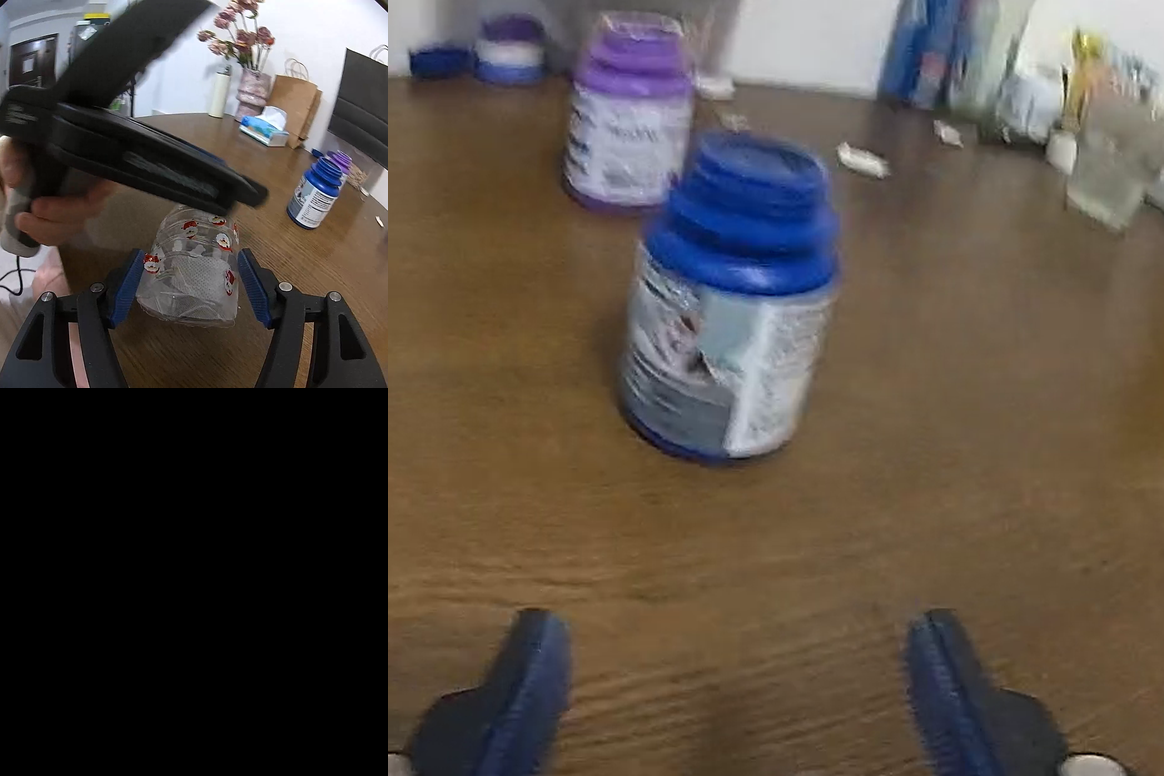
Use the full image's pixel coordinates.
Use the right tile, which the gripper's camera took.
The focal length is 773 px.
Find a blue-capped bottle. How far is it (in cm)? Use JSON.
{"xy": [726, 306], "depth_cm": 22.2}
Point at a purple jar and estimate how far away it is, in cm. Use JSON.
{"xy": [631, 111], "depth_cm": 36.7}
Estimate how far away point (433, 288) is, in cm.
31.6
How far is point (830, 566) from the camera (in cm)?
23.7
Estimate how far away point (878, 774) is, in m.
0.182
